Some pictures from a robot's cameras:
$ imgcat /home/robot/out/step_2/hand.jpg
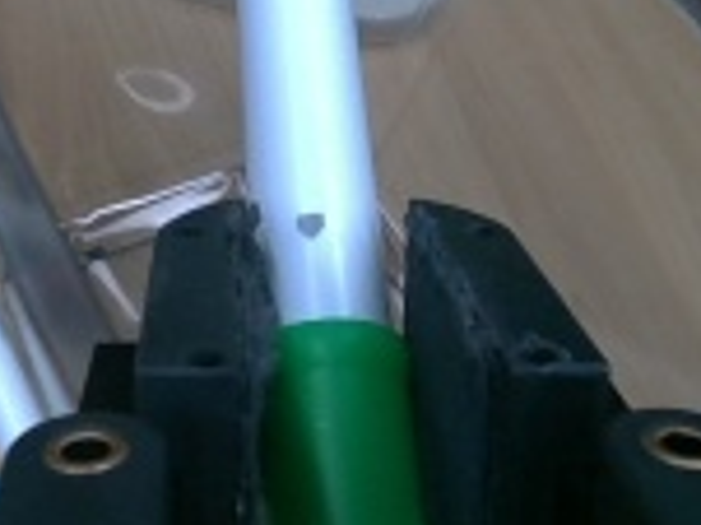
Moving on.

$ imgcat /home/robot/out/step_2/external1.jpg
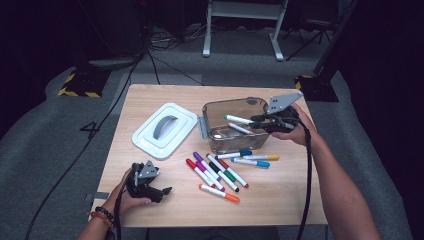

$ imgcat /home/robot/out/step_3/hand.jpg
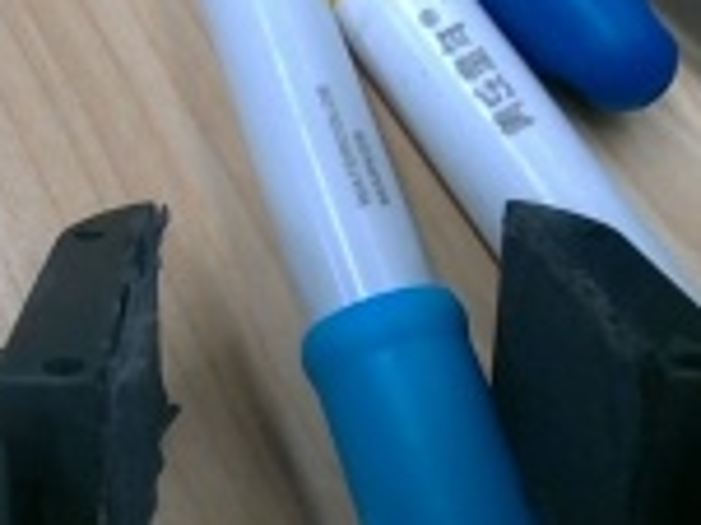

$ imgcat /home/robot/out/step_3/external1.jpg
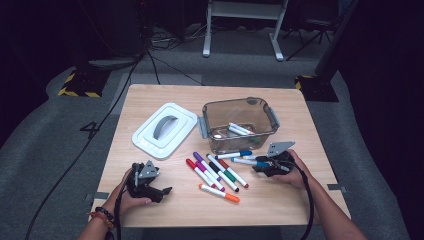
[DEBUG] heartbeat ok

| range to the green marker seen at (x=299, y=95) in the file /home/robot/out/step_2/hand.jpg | 13 cm |
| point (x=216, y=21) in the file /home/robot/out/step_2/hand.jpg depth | 28 cm |
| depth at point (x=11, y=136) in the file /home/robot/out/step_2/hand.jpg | 17 cm |
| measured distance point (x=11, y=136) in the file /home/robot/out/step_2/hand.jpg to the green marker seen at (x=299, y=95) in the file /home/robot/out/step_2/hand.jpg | 6 cm |
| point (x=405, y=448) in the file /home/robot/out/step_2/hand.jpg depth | 9 cm |
